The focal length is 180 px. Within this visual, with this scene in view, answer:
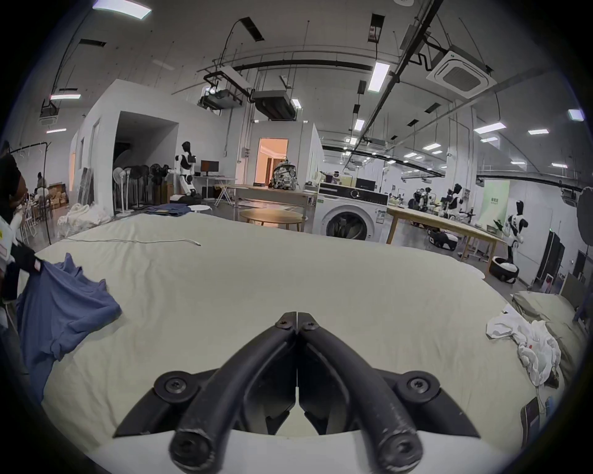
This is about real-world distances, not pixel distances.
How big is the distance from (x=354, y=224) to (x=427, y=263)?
32.27 inches

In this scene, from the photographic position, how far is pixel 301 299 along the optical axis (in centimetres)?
39.9

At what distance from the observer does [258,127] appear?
5.781 m

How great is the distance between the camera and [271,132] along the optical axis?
19.033 feet

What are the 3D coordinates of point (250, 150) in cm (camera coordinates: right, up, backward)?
(-176.2, 333.7, -607.1)

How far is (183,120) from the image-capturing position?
358.8 cm

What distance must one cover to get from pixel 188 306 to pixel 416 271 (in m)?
0.778

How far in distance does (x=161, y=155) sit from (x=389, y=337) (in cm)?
602.4

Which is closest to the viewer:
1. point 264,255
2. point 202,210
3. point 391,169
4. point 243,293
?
point 243,293

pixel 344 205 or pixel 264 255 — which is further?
pixel 344 205

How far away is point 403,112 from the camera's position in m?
5.855

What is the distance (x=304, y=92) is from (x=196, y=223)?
8.256m

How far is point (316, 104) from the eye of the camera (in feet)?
23.272

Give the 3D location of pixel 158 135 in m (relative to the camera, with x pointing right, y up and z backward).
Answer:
(-4.177, 3.098, -3.631)

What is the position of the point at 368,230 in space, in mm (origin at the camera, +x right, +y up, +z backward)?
(603, 58, -1391)

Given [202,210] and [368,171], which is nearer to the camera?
[202,210]

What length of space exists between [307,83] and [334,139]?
10.435 feet

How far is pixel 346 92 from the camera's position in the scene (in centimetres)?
563.8

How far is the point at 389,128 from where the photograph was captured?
707.3 centimetres

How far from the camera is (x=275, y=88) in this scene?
5.678 meters

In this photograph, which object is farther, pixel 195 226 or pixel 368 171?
pixel 368 171

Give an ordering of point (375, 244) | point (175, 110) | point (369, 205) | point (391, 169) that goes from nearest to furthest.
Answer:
point (375, 244) < point (369, 205) < point (175, 110) < point (391, 169)

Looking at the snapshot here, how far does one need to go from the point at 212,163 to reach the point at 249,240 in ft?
17.900
